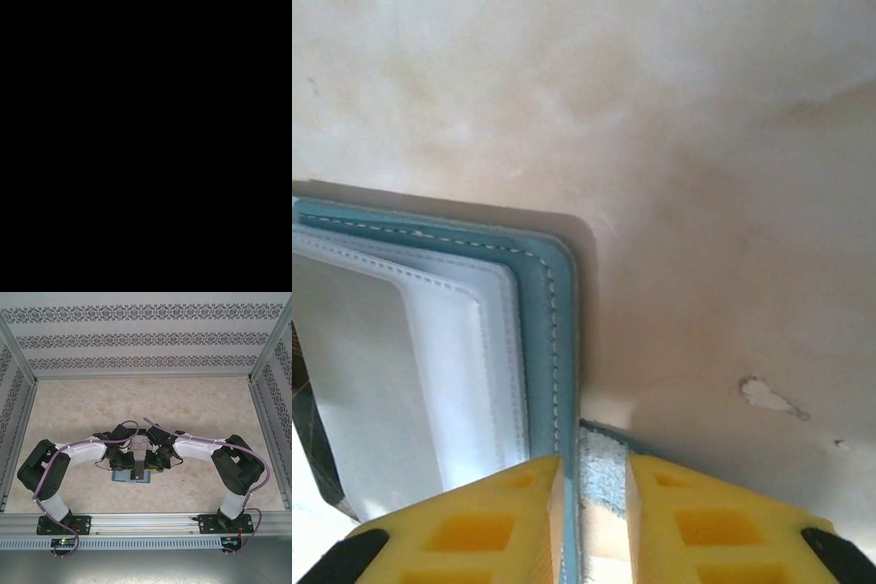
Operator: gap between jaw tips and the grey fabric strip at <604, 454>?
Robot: 6 millimeters
